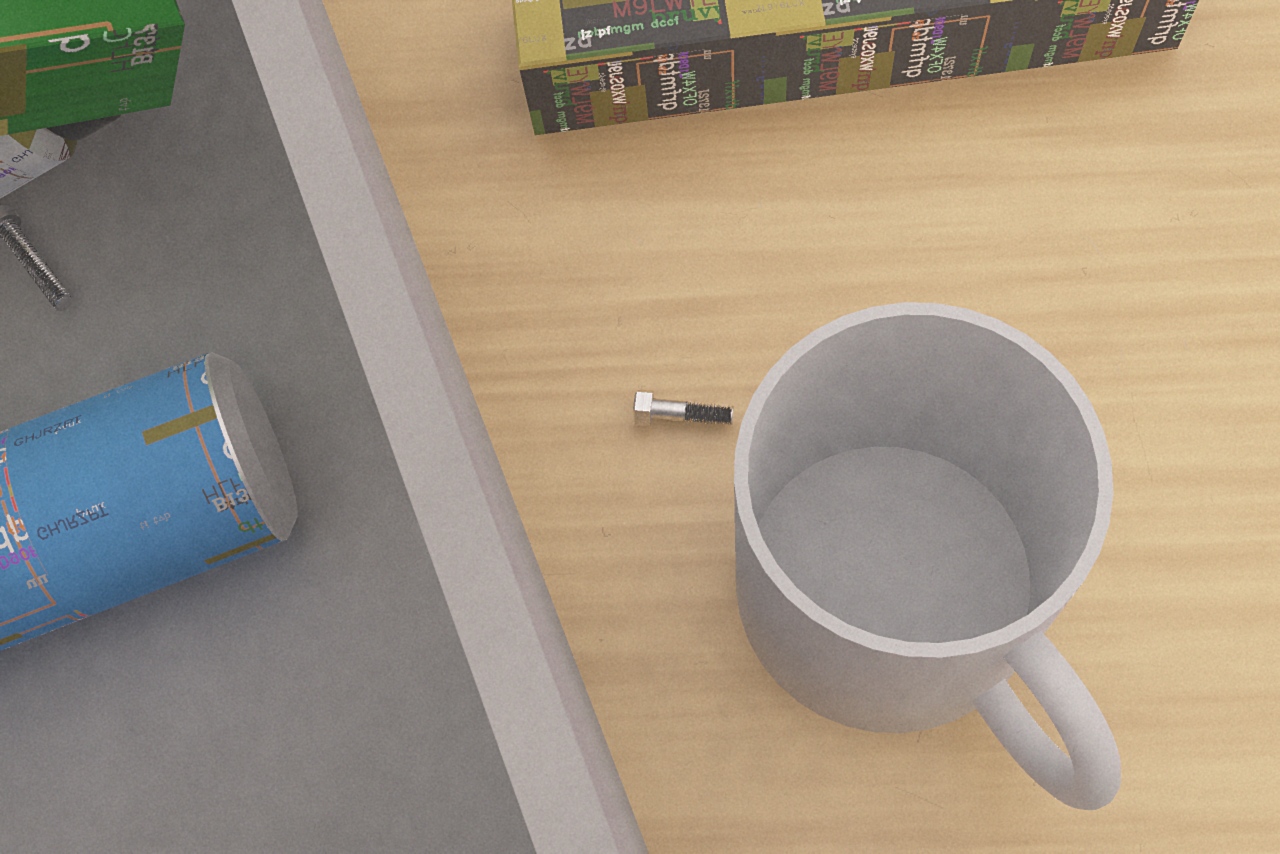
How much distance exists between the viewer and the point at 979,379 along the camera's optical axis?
375 mm

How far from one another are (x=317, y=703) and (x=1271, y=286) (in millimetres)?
288

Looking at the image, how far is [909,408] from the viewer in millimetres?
405

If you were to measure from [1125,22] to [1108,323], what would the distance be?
0.090 metres

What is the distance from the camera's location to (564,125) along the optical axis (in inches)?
18.68

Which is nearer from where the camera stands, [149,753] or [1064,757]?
[1064,757]

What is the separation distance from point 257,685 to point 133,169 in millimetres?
167

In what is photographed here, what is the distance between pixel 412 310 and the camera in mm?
215

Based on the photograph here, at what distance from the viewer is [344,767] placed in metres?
0.411

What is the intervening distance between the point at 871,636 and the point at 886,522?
3.97 inches

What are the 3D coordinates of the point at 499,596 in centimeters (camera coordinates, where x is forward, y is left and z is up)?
(20.0, 1.8, -2.2)

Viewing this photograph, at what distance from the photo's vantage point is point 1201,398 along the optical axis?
1.430 ft

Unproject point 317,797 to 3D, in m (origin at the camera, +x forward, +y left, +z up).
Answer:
(0.409, 0.083, -0.096)

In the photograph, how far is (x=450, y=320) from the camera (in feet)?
1.504

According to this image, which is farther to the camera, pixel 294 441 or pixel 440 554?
pixel 294 441

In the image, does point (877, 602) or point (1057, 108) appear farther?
point (1057, 108)

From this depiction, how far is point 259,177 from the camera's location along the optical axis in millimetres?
476
